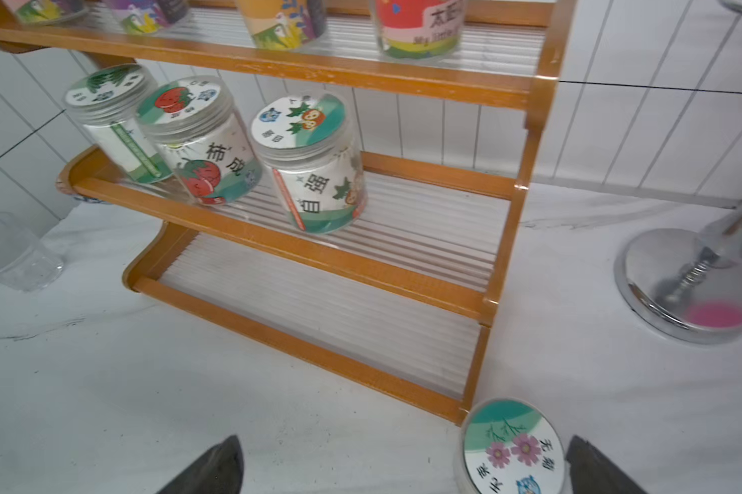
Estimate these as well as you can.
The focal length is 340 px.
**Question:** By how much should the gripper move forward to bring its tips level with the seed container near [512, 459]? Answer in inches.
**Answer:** Around 4.3in to go.

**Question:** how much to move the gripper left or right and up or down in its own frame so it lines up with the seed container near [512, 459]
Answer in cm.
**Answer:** The gripper should go 8.3cm to the right and 15.1cm down.

